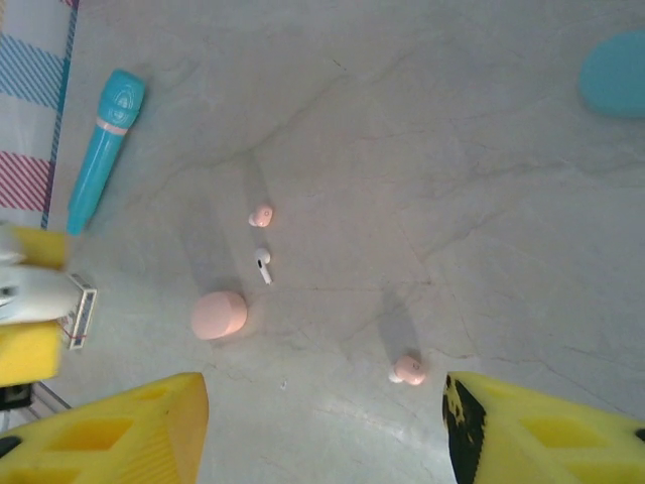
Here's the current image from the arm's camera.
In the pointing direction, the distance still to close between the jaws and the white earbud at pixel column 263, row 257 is 25 centimetres.
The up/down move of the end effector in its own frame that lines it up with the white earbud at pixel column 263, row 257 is 10 centimetres down.
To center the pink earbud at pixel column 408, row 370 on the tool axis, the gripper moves 6 centimetres to the right and 13 centimetres down.
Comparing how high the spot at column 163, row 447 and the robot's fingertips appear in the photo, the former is lower.
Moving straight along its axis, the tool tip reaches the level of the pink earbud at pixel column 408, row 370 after 14 centimetres.
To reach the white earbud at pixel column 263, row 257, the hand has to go left.
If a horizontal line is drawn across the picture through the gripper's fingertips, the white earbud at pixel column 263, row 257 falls above it.
